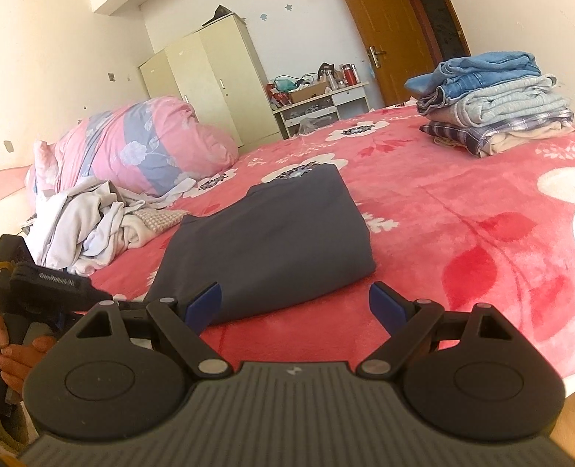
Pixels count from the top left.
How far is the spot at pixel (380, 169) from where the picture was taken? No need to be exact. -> 45 centimetres.
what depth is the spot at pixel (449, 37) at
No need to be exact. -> 200 centimetres.
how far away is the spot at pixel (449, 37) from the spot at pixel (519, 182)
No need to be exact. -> 307 centimetres.
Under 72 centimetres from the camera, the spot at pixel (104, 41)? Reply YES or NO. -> NO.
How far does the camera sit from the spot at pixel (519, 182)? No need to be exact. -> 22 centimetres.
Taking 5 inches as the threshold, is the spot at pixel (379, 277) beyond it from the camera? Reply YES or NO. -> YES.
